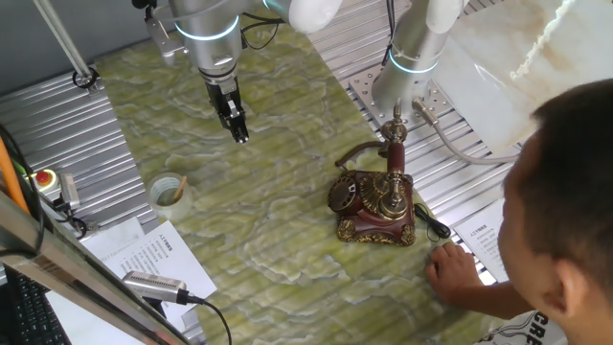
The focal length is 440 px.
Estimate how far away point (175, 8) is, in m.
0.65
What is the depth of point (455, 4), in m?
0.91
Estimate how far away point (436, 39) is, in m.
1.00
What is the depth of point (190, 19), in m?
0.65
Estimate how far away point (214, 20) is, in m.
0.66
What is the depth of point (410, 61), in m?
1.06
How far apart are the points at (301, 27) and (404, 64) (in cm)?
50.0
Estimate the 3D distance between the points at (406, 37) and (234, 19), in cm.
47.7
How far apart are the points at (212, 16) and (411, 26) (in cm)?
51.3
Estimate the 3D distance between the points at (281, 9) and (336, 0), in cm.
8.3
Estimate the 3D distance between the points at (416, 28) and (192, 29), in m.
0.53
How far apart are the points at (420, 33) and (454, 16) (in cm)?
7.8
